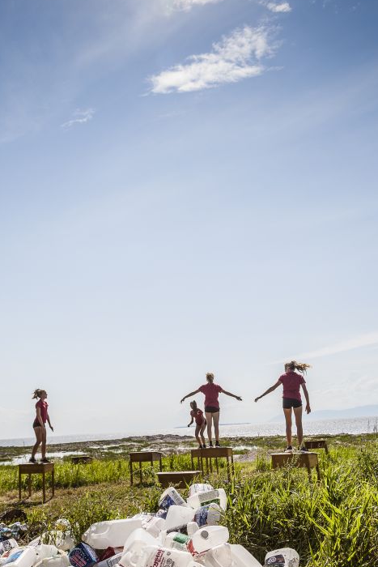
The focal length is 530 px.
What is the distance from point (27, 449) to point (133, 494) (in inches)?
1403

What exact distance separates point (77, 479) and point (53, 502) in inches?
112

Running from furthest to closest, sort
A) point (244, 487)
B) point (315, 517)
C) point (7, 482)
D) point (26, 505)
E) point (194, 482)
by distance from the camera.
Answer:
1. point (7, 482)
2. point (26, 505)
3. point (194, 482)
4. point (244, 487)
5. point (315, 517)

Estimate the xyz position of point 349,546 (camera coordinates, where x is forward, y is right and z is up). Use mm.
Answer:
(3721, 1153, -1902)

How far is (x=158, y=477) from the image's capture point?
820 cm

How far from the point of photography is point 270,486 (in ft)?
17.8

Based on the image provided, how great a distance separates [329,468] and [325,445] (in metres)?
3.63

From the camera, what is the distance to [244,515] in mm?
4600

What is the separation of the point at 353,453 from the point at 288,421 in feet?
4.91

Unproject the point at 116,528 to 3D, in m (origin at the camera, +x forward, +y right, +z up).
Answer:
(4.59, -0.65, -2.22)

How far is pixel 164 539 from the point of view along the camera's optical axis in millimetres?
4195

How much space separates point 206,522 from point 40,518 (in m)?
2.53

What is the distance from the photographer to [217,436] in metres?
13.1

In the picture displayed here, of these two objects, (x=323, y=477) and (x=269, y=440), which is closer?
(x=323, y=477)

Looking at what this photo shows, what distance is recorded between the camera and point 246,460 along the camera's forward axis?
641 inches

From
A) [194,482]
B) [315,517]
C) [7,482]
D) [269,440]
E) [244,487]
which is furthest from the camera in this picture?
[269,440]

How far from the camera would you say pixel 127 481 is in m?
11.5

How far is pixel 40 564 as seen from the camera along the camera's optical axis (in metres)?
4.14

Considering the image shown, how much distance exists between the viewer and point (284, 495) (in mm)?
4767

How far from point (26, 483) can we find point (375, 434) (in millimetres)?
7886

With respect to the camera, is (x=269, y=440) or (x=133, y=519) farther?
(x=269, y=440)

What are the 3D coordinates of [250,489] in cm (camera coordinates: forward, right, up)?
(523, 62, -210)
